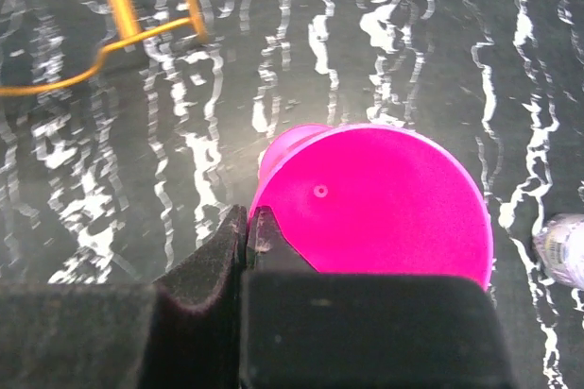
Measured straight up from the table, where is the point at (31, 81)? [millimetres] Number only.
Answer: 0
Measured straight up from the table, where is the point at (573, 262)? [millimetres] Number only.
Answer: 44
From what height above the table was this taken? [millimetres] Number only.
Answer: 352
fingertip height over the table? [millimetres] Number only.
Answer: 202
